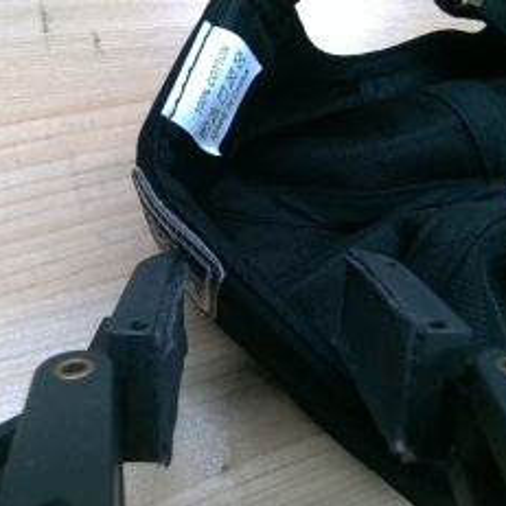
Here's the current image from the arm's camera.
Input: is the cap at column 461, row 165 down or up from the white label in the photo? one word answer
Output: down
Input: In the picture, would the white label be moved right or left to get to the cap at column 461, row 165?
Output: right
